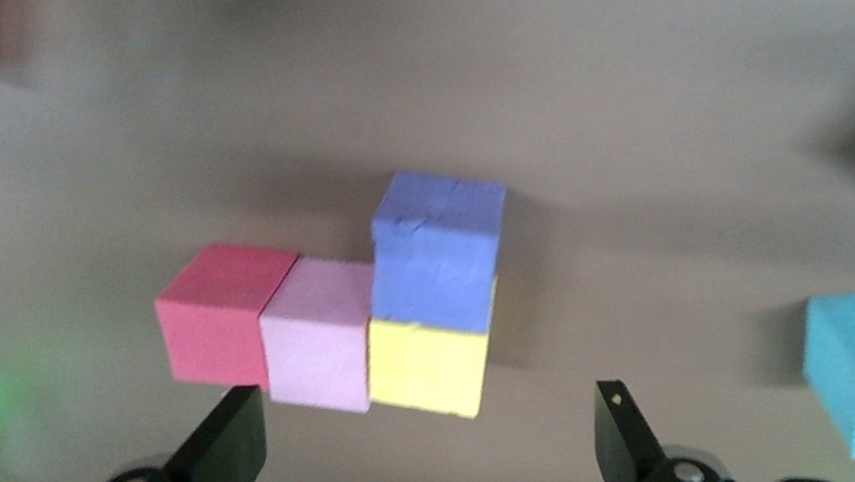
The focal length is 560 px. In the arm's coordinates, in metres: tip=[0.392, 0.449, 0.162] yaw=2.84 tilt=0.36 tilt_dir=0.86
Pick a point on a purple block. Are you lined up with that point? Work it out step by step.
Purple block: at (436, 249)
Spot straight below the gripper: (489, 166)
Offset right in the picture ≈ -0.020 m
Offset up in the picture ≈ -0.021 m
Picture right, in the arm's axes = (cos(yaw), sin(yaw)) = (cos(2.84), sin(2.84)) = (-0.955, 0.297)
Picture up, in the arm's axes = (-sin(yaw), cos(yaw)) = (-0.297, -0.955)
Move = offset right × picture right + offset up × picture up = -0.020 × (-0.955, 0.297) + (-0.021) × (-0.297, -0.955) = (0.025, 0.014) m
Goal = tip + move = (0.392, 0.449) + (0.025, 0.014) = (0.417, 0.463) m
Length of the move = √(0.025² + 0.014²) = 0.029 m
Lined up (within 0.02 m)? 0.029 ≥ 0.02, so no
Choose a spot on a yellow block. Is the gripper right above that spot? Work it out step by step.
Yellow block: at (431, 367)
Spot straight below the gripper: (489, 166)
Offset right in the picture ≈ -0.025 m
Offset up in the picture ≈ -0.094 m
Picture right, in the arm's axes = (cos(yaw), sin(yaw)) = (cos(2.84), sin(2.84)) = (-0.955, 0.297)
Picture up, in the arm's axes = (-sin(yaw), cos(yaw)) = (-0.297, -0.955)
Move = offset right × picture right + offset up × picture up = -0.025 × (-0.955, 0.297) + (-0.094) × (-0.297, -0.955) = (0.052, 0.082) m
Goal = tip + move = (0.392, 0.449) + (0.052, 0.082) = (0.444, 0.531) m
Length of the move = √(0.052² + 0.082²) = 0.097 m
Lined up (within 0.02 m)? 0.097 ≥ 0.02, so no
